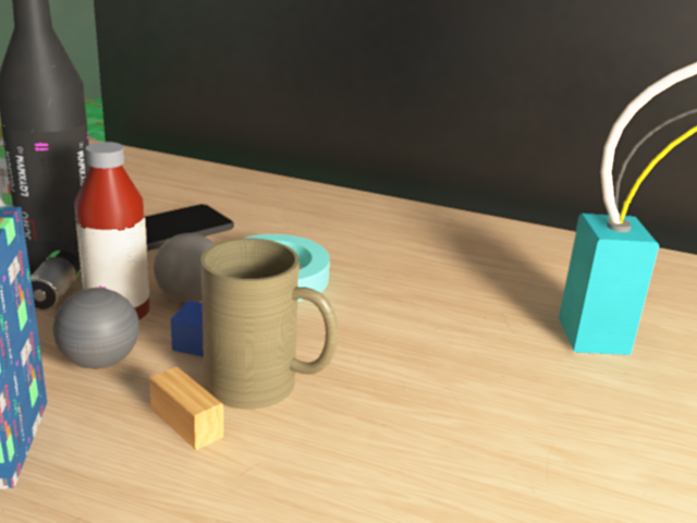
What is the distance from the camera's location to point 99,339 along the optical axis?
62.0 cm

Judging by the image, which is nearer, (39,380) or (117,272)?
(39,380)

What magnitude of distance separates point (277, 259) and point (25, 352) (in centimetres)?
19.6

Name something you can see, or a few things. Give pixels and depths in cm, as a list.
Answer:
- block (186,408): 56.5 cm
- bottle (112,228): 67.6 cm
- ball (181,266): 72.1 cm

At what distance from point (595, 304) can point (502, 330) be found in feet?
0.311

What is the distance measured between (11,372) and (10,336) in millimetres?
24

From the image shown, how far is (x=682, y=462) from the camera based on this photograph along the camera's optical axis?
0.586 meters

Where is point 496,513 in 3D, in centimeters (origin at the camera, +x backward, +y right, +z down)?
(-52.9, 10.1, 17.2)

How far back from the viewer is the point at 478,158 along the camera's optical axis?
104.8 cm

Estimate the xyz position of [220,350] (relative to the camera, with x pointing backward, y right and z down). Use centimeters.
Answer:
(-60.0, -9.7, 6.8)

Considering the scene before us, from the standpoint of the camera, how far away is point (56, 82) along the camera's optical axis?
71.8 centimetres

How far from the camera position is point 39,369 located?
589mm

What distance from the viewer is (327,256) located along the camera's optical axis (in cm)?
81.6

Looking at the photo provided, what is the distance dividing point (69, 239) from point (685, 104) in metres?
0.718

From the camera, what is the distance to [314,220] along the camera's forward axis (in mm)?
958

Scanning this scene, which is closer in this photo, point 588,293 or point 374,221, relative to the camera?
point 588,293

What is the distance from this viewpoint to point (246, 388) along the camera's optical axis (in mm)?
609
